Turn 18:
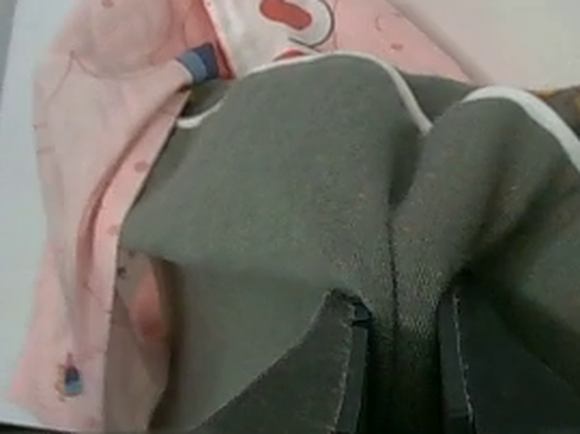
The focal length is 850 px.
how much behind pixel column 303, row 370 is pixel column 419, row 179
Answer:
It's 5 centimetres farther away.
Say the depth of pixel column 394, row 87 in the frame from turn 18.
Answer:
Around 17 centimetres.
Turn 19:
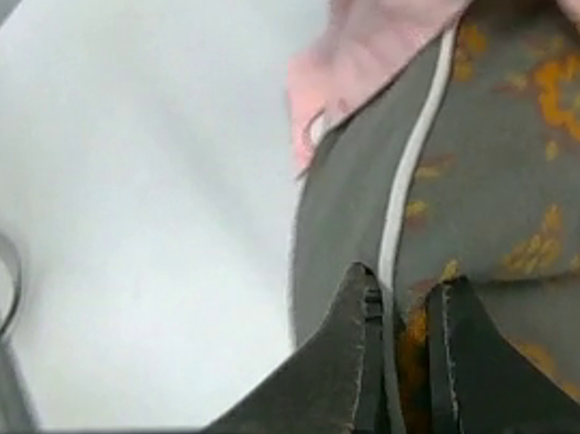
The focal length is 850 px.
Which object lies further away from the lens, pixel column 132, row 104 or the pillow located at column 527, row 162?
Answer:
It would be pixel column 132, row 104.
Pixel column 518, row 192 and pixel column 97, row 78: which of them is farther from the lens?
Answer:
Pixel column 97, row 78 is deeper.
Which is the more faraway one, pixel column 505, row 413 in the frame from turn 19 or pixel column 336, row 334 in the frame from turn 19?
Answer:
That would be pixel column 336, row 334 in the frame from turn 19.
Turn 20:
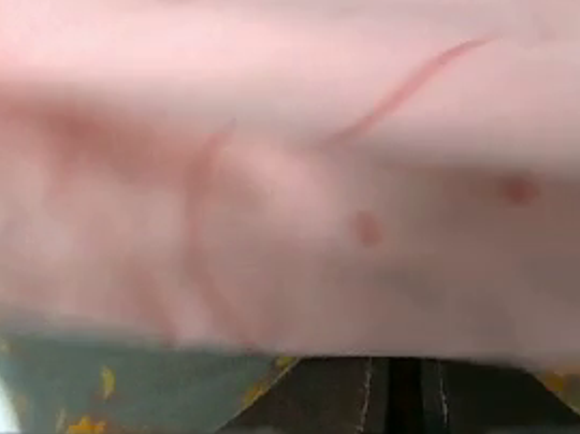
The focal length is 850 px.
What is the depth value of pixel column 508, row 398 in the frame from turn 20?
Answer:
9 centimetres.
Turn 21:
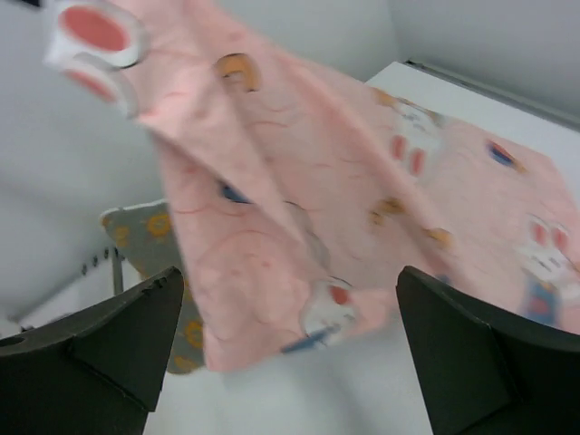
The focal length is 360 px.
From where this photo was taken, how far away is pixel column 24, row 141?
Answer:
It's roughly 59 centimetres from the lens.
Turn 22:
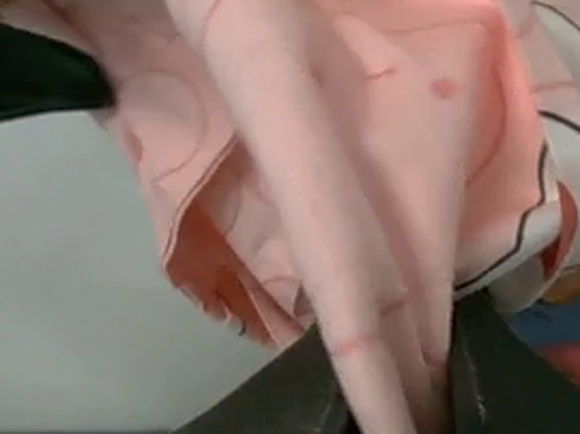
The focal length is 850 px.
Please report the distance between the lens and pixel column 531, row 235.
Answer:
12 centimetres or so.
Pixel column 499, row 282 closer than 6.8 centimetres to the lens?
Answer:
No
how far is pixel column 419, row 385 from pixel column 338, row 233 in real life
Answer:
Estimated: 2 centimetres.
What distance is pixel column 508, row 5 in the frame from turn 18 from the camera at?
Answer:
Around 31 centimetres.
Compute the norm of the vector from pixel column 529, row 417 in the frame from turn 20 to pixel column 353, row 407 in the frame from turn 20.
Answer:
2 centimetres or so.
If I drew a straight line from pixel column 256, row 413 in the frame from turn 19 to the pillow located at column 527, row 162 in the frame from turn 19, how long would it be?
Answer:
Looks like 9 centimetres.
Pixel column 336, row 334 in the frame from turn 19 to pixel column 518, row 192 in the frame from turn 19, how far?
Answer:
I'd say 6 centimetres.
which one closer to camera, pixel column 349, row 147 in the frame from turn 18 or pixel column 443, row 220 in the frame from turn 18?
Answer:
Going with pixel column 443, row 220 in the frame from turn 18.
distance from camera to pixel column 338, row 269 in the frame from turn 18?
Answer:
Pixel column 338, row 269 in the frame from turn 18 sits about 14 centimetres away.
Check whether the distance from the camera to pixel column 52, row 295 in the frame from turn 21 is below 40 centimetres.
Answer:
No
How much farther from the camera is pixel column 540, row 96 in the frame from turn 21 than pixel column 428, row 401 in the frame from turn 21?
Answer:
41 centimetres behind.
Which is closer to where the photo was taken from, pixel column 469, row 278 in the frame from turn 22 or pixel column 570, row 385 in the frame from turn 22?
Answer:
The nearer one is pixel column 570, row 385 in the frame from turn 22.
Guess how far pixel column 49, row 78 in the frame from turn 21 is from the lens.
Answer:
Somewhere near 56 centimetres.
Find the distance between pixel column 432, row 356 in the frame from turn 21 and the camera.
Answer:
I'd estimate 11 centimetres.
